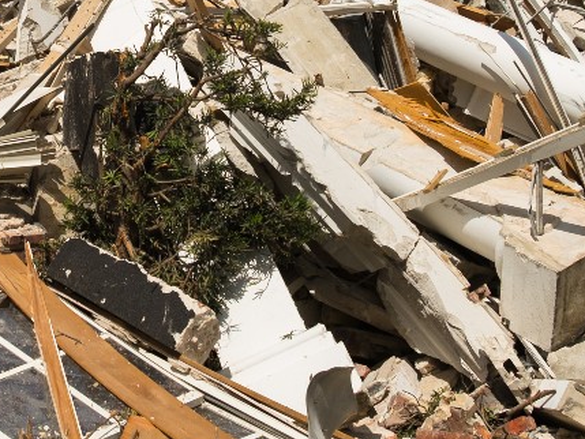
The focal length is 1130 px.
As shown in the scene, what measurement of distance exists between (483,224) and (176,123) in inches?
68.9

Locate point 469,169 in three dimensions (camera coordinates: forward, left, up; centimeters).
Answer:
(645, -95, 29)

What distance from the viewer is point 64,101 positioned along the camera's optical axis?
6125 millimetres

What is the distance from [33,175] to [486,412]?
2.65 m

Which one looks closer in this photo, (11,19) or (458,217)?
(458,217)

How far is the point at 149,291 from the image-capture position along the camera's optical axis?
5350 millimetres

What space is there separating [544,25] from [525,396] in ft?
13.0

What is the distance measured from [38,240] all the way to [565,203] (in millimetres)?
2871

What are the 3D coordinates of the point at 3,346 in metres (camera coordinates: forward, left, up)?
(4.99, 1.29, -0.57)

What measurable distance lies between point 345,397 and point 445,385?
138cm

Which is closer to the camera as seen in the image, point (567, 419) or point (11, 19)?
point (567, 419)

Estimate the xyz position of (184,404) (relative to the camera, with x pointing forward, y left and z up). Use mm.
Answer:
(4854, 464, -776)

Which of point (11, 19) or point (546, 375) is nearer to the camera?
point (546, 375)

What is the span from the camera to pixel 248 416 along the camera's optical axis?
4.92 metres

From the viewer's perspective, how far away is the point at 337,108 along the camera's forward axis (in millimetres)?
6915

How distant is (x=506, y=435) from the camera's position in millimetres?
5657

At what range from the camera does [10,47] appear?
7.43 meters

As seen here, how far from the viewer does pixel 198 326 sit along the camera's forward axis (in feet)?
17.5

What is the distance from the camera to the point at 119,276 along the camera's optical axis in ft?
17.7

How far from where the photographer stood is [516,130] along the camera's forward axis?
805 cm

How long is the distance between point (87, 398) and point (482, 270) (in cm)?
272
